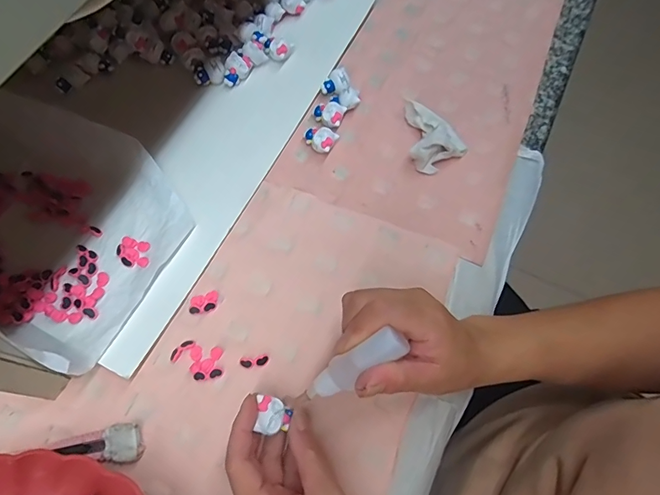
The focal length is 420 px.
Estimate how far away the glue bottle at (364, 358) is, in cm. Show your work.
Opposite edges: (307, 396), (401, 335)
True size ≈ 7.1 cm
Size in pixels = √((401 - 307)² + (396 - 335)²) = 112 px
Depth = focal length × true size / size in pixels = 420 × 7.1 / 112 = 26.6 cm
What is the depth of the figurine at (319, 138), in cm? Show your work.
Opposite edges: (306, 130), (332, 148)
True size ≈ 3.3 cm
Size in pixels = √((332 - 306)² + (148 - 130)²) = 32 px
Depth = focal length × true size / size in pixels = 420 × 3.3 / 32 = 43.3 cm
